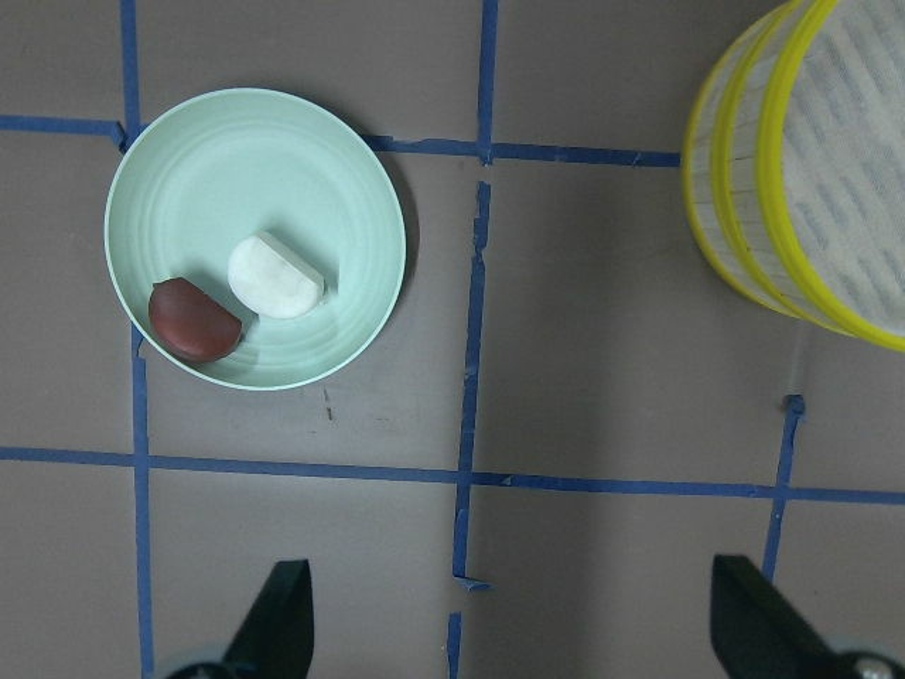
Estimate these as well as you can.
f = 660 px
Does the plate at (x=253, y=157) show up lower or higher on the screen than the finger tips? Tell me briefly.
In the image, the plate at (x=253, y=157) appears higher than the finger tips.
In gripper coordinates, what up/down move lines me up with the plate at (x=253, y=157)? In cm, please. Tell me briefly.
You'd move 14.9 cm up.
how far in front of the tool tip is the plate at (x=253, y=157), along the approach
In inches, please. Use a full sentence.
Only counting the approach direction, the plate at (x=253, y=157) is forward of the fingertip plane by 12.0 in.
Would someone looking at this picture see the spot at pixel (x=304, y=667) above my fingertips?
No.
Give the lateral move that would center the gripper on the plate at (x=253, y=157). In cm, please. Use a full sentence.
Centering the tool tip on the plate at (x=253, y=157) calls for a sideways translation of 15.3 cm to the left.
